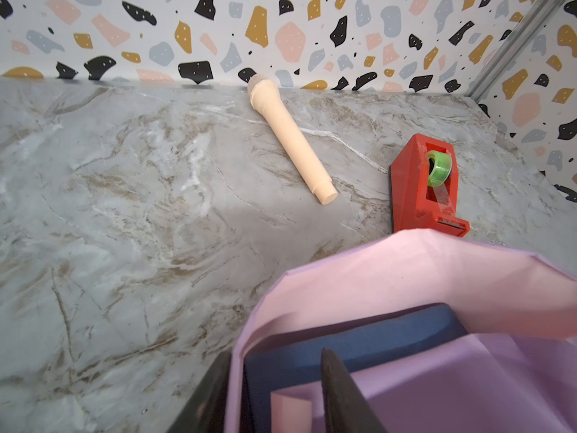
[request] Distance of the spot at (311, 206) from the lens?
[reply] 33.1 centimetres
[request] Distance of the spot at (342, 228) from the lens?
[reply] 32.3 centimetres
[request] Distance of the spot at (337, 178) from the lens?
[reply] 37.2 centimetres
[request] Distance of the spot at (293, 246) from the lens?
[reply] 29.2 centimetres
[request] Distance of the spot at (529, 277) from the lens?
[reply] 10.6 centimetres
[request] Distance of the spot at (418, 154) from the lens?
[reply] 33.2 centimetres
